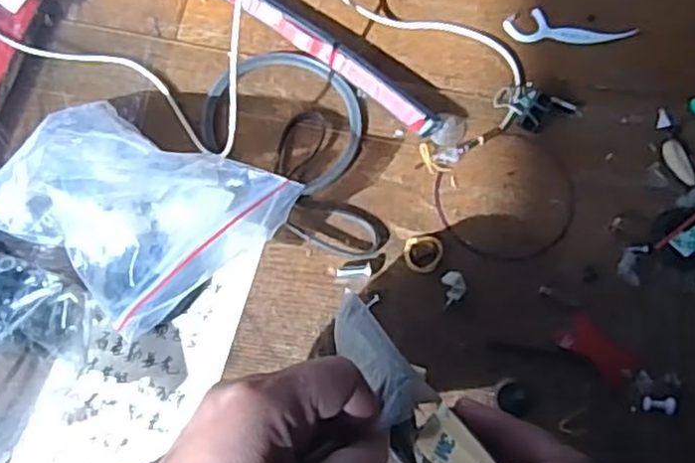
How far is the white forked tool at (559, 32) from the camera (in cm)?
39.4
